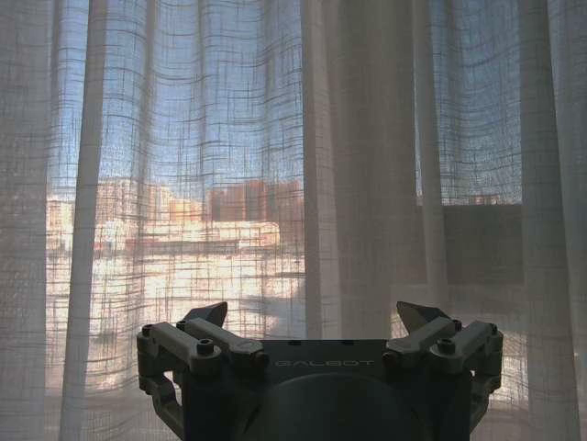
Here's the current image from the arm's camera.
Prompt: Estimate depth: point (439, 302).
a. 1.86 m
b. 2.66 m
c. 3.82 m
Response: b

